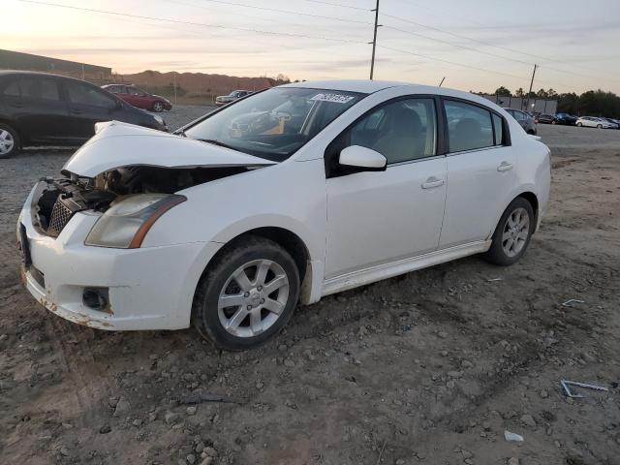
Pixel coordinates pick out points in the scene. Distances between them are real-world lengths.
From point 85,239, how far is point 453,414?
2163 mm

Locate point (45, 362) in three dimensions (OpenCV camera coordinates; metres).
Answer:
(-1.51, 0.74, 2.88)

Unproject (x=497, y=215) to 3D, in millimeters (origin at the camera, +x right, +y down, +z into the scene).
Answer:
(1682, -152, 4523)

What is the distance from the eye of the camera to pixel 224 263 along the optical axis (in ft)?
9.28

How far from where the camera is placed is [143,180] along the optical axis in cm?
296

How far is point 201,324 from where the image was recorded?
2.86 metres

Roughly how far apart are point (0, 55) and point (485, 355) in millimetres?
59267

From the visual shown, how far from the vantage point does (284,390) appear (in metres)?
2.78

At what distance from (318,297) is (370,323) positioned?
0.51 metres

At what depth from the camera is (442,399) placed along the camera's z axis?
9.18 feet

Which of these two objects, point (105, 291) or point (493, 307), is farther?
point (493, 307)

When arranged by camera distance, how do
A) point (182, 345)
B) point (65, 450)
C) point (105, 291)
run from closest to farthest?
point (65, 450), point (105, 291), point (182, 345)

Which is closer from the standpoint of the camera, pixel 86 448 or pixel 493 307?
pixel 86 448

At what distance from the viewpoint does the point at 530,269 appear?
4891mm

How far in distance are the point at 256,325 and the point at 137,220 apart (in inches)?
38.6

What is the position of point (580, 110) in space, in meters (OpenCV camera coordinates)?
(40.07, -17.99, 74.62)

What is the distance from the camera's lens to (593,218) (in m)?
7.22

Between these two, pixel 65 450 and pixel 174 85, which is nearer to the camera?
pixel 65 450

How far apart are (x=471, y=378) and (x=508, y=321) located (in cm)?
97

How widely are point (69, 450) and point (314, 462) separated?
43.1 inches

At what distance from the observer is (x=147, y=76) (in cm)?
6400

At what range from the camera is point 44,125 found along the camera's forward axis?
936 centimetres

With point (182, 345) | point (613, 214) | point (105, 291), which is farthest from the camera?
point (613, 214)
